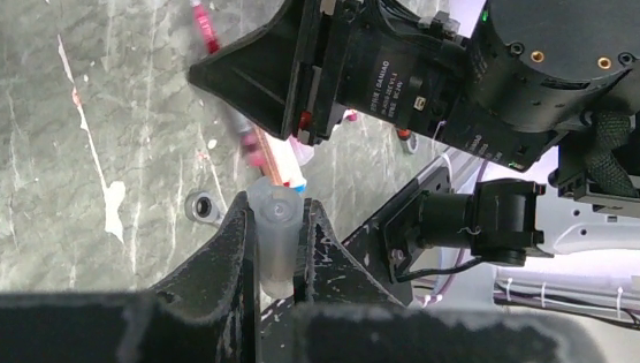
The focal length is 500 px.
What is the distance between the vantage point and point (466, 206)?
55.1 centimetres

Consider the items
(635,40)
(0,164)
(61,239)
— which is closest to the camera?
(635,40)

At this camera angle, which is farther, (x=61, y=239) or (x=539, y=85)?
(x=61, y=239)

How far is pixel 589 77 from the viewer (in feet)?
0.545

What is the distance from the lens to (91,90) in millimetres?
262

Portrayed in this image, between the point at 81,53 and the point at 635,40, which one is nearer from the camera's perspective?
the point at 635,40

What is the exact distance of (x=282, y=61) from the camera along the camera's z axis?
0.270 meters

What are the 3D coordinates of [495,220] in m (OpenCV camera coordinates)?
(0.177, 0.039, 0.509)

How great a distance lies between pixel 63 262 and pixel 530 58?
0.770ft

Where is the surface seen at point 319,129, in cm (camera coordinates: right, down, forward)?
(0.0, -2.8, 26.7)

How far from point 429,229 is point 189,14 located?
0.368m

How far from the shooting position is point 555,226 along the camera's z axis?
478 mm

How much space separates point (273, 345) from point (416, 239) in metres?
0.541

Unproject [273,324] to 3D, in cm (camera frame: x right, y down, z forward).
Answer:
(-0.4, 1.1, 4.0)

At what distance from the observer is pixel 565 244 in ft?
1.546

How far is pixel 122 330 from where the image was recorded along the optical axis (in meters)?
0.033

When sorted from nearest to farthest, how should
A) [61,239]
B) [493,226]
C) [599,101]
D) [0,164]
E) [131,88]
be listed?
[599,101] → [0,164] → [61,239] → [131,88] → [493,226]

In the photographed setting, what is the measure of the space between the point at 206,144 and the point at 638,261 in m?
0.732

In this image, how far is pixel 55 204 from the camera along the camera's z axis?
0.816ft

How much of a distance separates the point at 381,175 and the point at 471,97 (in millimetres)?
318

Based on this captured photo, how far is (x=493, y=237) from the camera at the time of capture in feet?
1.674

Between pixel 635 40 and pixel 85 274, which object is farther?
pixel 85 274

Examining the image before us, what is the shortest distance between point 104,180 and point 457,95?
192mm
